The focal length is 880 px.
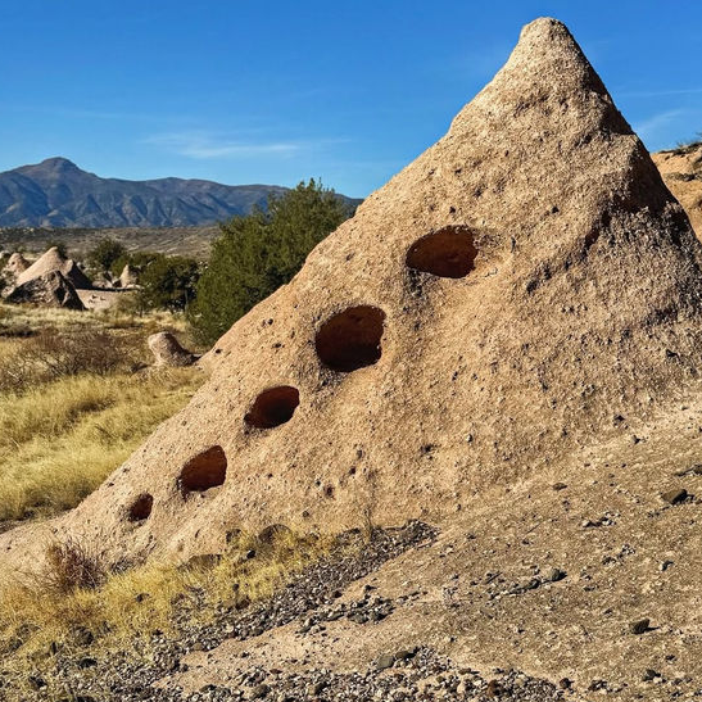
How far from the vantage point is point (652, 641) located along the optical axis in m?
3.37

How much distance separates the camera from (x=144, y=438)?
10617mm

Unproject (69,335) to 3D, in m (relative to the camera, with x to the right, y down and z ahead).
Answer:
(-6.65, -0.36, 21.01)

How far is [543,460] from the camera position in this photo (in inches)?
207

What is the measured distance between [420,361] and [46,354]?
11.8 meters

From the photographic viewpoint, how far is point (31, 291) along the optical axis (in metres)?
33.1

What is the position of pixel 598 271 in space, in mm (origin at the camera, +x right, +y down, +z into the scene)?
(1651, -530, 5837)

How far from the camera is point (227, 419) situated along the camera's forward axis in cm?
630

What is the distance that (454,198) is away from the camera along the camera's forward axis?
6313mm

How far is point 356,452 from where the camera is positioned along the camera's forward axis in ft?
18.5

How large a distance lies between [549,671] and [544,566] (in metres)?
0.90

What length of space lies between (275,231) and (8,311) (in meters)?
13.3

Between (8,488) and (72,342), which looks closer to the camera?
(8,488)

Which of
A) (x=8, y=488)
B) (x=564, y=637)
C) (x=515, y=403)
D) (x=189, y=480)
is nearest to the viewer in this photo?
(x=564, y=637)

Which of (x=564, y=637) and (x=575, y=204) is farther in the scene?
(x=575, y=204)

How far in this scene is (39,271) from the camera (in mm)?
34231

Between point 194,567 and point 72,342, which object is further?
point 72,342

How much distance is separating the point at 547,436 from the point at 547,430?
41 millimetres

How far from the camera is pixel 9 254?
48159 mm

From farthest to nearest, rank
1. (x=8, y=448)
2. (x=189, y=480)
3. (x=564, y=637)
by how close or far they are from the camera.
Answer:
(x=8, y=448)
(x=189, y=480)
(x=564, y=637)

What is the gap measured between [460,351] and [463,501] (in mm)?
1068

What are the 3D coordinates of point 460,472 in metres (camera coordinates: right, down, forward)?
(0.66, 0.74, 5.33)

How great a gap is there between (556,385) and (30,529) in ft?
16.0
